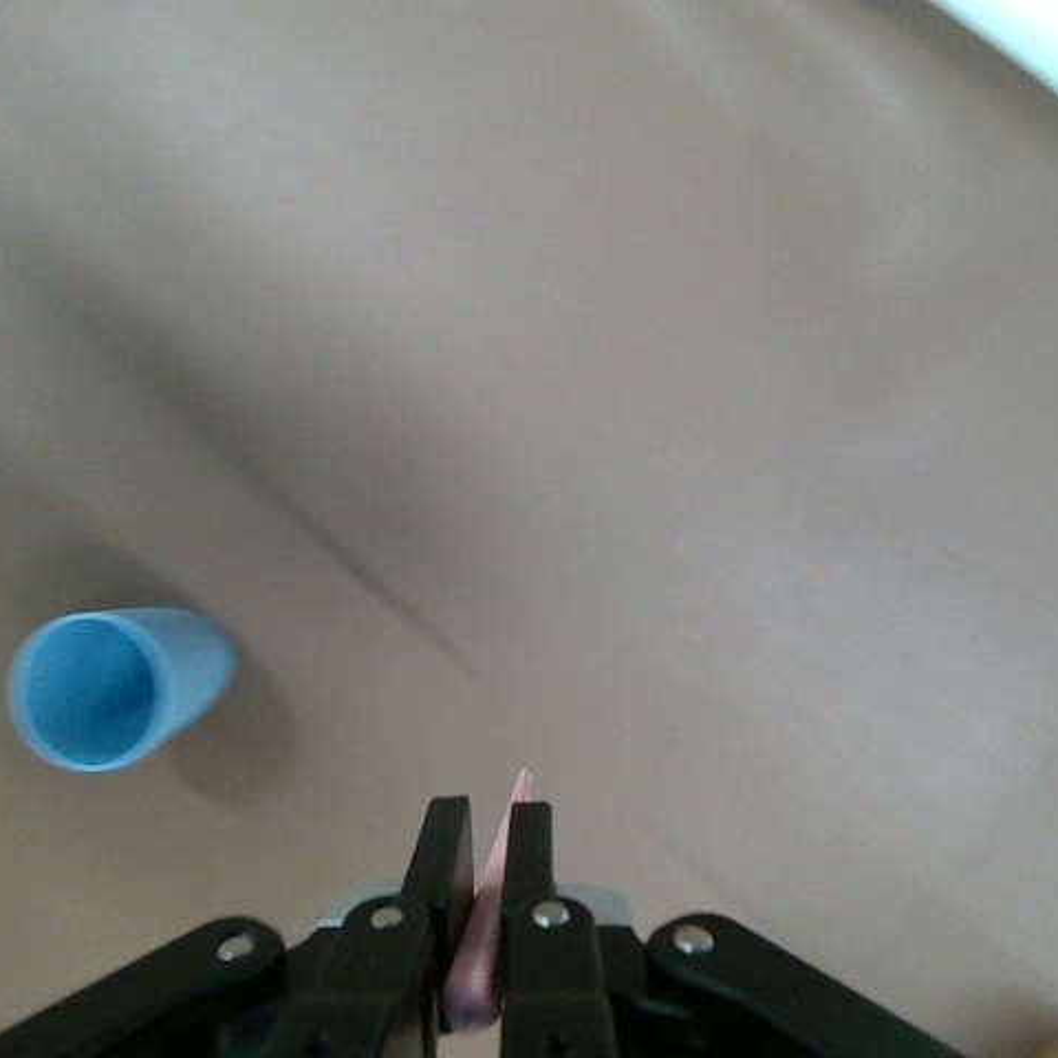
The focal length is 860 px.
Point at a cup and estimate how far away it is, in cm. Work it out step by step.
Pixel: (109, 684)
Opposite edges: (7, 689), (223, 689)
Span in the image = 223 - 7 = 216 px
True span ≈ 11.1 cm
Distance = focal length × true span / span in the image = 860 × 11.1 / 216 = 44.2 cm
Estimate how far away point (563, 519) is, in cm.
49.9
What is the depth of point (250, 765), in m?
0.518
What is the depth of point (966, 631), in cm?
48.3
